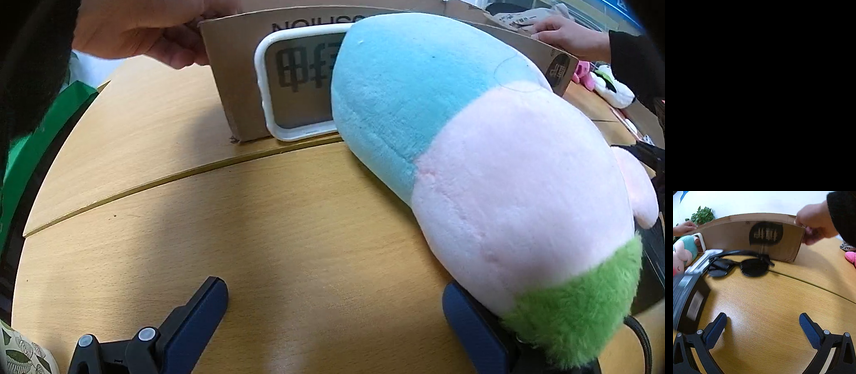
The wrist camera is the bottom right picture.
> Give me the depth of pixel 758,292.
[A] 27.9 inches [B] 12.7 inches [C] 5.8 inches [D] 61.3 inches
[C] 5.8 inches
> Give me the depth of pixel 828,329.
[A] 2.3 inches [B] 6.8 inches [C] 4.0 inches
[C] 4.0 inches
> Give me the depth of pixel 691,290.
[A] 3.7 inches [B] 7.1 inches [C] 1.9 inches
[A] 3.7 inches
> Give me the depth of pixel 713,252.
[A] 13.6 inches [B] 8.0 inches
[B] 8.0 inches
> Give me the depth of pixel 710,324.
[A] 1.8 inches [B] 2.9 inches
[B] 2.9 inches
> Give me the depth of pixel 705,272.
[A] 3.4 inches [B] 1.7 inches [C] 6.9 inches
[C] 6.9 inches
